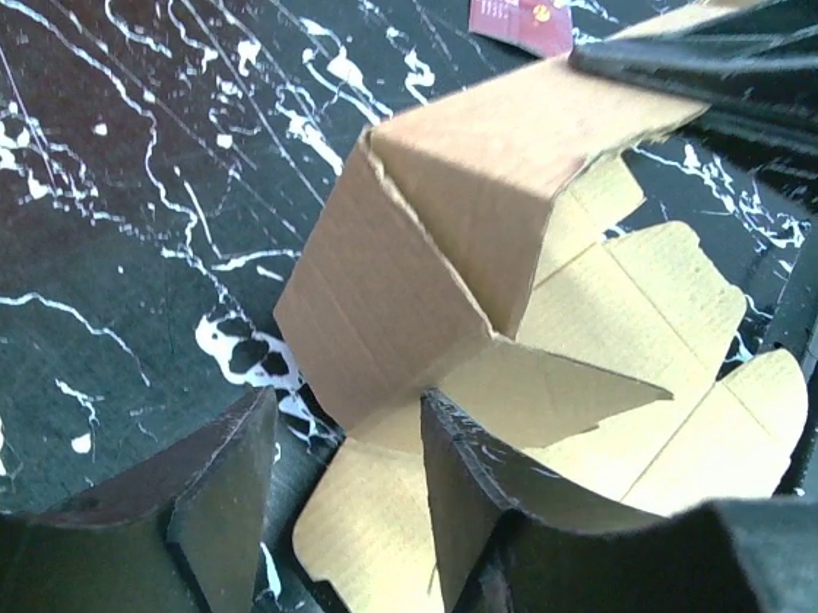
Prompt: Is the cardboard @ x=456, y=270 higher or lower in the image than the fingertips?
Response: Higher.

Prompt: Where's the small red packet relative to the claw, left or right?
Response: Right.

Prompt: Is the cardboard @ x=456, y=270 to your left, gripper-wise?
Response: Nope.

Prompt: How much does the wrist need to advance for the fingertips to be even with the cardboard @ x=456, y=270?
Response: 0.9 cm.

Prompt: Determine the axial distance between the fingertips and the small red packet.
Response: 28.1 cm.

